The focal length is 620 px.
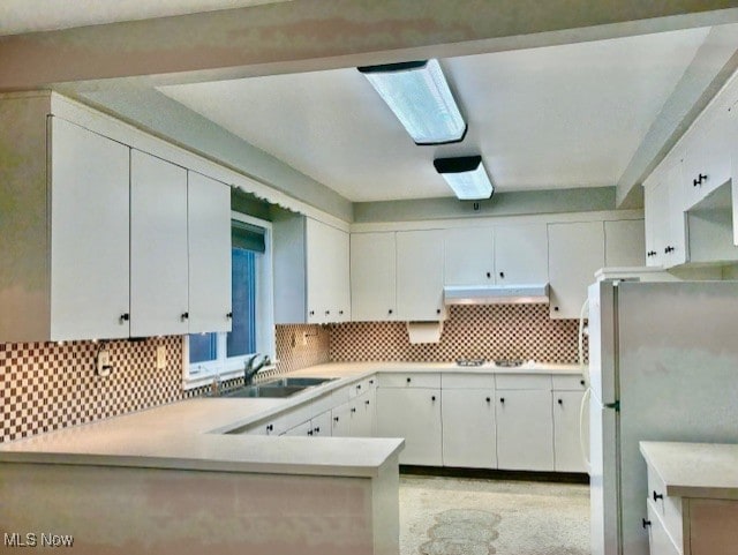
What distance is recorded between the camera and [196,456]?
2.16m

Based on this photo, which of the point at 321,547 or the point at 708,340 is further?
the point at 708,340

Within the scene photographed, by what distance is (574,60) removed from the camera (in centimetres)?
251

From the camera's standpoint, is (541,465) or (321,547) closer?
(321,547)

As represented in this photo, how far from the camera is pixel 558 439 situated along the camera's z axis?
496 centimetres

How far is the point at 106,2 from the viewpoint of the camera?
1.97m

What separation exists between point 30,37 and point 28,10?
189 mm

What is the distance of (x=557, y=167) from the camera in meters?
4.50

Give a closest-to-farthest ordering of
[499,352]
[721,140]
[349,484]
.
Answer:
[349,484] < [721,140] < [499,352]

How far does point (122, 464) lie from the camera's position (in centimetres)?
220

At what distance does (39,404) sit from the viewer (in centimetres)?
255

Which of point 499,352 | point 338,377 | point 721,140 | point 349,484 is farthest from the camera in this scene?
point 499,352

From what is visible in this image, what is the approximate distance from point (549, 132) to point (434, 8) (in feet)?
6.21

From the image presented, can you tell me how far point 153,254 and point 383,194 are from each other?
2928 mm

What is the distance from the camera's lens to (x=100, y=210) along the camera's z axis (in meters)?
2.46

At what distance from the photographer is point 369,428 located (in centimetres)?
504

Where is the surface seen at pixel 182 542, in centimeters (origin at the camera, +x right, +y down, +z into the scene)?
(-66, 94, 217)

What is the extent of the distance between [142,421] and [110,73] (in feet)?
5.15

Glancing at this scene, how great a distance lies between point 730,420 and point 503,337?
3166 mm

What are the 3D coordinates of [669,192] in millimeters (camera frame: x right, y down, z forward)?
(1662, -472, 3404)

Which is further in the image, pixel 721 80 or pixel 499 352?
pixel 499 352

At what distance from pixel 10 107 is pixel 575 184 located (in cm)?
417

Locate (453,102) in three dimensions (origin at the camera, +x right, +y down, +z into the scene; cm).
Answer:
(39, -80, 281)
